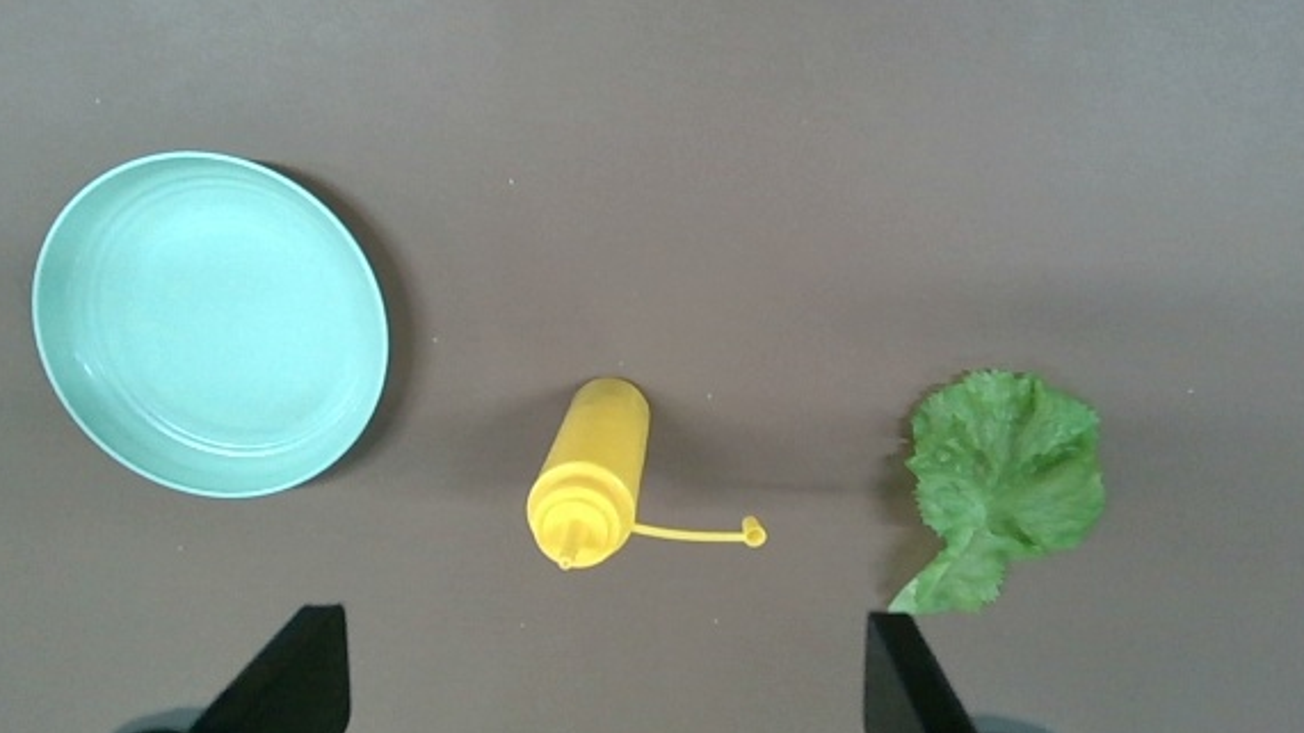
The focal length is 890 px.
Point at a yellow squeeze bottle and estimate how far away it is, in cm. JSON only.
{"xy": [588, 487], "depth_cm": 37.4}
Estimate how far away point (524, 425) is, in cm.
52.2
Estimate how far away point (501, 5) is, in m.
0.471
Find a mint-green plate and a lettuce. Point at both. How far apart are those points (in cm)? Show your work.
Mint-green plate: pixel (213, 323), depth ≈ 50.5 cm
Lettuce: pixel (1003, 464), depth ≈ 51.5 cm
Difference in the image plane ≈ 46.4 cm
Depth difference = 51.5 - 50.5 = 1.0 cm
Distance = sqrt(difference in the image plane^2 + depth difference^2) = sqrt(46.4^2 + 1.0^2) = 46.4 cm
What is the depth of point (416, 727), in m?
0.570
